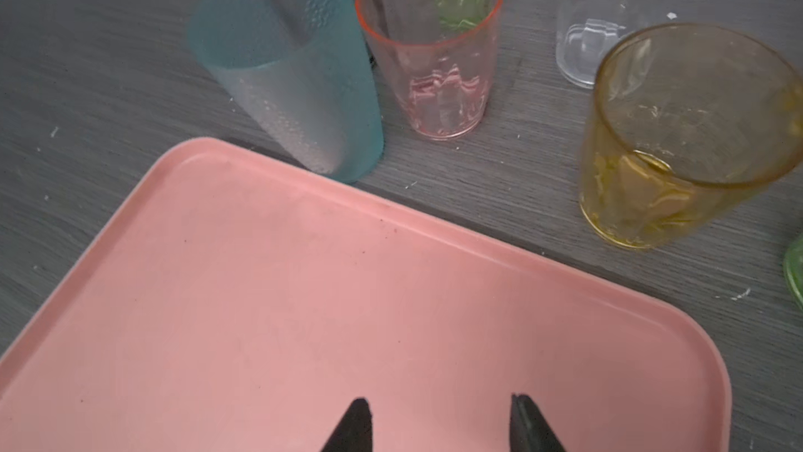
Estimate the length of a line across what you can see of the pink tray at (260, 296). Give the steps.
True size ≈ 39.8 cm
Edges: (21, 333), (704, 333)
Apparent size = 704 - 21 = 683 px
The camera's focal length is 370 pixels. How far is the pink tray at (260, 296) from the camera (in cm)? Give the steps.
Depth = focal length * true size / apparent size = 370 * 39.8 / 683 = 21.6 cm
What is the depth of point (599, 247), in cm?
22.6
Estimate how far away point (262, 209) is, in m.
0.26
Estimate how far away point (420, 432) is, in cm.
19.2
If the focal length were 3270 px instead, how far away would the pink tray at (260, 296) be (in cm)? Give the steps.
Depth = focal length * true size / apparent size = 3270 * 39.8 / 683 = 190.6 cm
